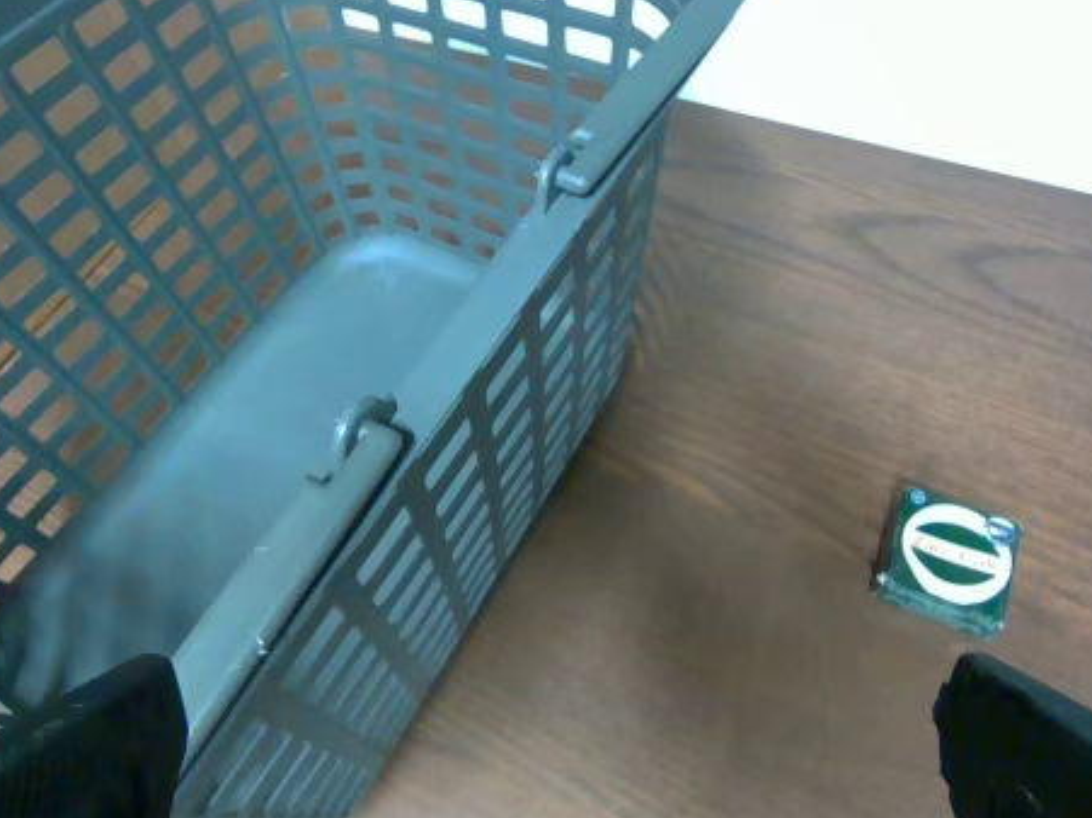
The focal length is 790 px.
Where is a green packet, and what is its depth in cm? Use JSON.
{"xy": [952, 543], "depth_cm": 41.8}
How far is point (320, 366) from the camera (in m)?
0.515
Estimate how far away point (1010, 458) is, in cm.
47.1
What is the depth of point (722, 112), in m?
0.656
